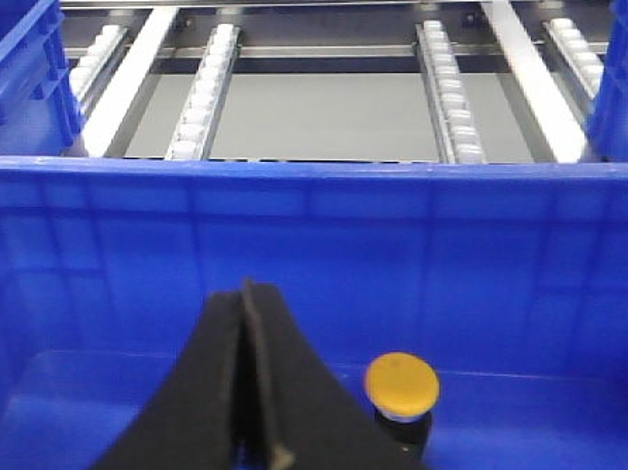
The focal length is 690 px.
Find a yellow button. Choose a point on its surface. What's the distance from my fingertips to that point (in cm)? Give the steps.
Where the fingertips would meet: pixel (247, 341), depth ≈ 11.7 cm
Yellow button: pixel (400, 382), depth ≈ 37.1 cm
Ahead = object depth - fingertip depth = 37.1 - 11.7 = 25.4 cm
Right of the fingertips ≈ 8.8 cm
Down from the fingertips ≈ 9.1 cm
Distance = sqrt(ahead^2 + right^2 + down^2) = sqrt(25.4^2 + 8.8^2 + 9.1^2) = 28.4 cm
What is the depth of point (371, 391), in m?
0.368
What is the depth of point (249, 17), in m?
1.073
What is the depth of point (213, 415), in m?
0.077
